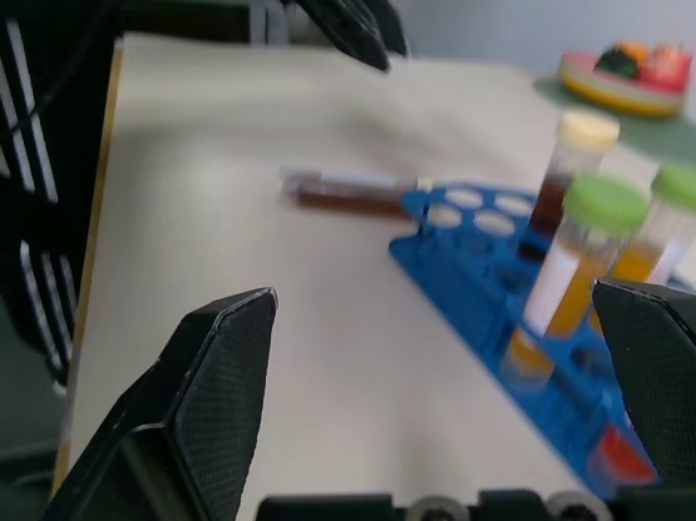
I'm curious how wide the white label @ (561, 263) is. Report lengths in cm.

1.4 centimetres

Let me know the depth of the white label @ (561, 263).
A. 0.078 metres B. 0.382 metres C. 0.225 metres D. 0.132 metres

C. 0.225 metres

